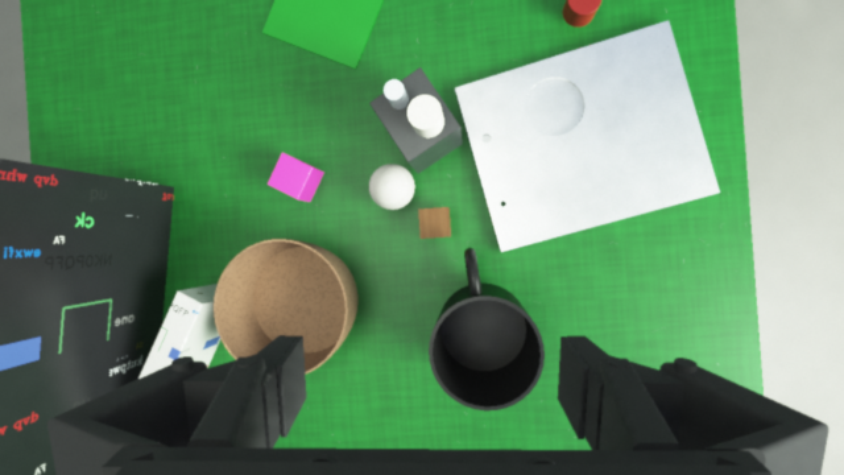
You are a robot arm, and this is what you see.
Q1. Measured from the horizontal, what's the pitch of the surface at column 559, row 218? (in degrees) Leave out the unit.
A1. 0

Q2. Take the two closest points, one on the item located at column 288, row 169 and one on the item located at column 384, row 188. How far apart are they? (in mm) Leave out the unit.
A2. 54

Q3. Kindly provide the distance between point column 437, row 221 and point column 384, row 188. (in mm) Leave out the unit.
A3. 57

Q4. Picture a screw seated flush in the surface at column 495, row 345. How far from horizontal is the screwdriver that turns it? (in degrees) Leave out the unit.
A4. 90

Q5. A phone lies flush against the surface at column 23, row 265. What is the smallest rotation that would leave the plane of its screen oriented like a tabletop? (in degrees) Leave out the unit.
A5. 90

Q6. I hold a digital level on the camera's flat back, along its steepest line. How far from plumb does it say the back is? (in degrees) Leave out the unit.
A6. 84

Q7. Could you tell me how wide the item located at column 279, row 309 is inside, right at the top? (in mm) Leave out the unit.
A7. 119

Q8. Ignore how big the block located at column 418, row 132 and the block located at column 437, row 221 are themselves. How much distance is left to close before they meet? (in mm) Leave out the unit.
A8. 36

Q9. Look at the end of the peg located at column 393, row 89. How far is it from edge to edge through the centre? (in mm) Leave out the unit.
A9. 15

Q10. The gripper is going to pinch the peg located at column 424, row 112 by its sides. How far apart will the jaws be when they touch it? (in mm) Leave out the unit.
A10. 26

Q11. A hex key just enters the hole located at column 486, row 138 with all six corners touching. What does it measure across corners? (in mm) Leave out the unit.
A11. 9

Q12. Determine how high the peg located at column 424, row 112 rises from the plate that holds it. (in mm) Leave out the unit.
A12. 30

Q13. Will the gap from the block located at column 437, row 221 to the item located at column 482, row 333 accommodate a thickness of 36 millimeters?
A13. no

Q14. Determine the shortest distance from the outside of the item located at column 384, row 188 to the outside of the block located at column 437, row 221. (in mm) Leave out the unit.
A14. 12

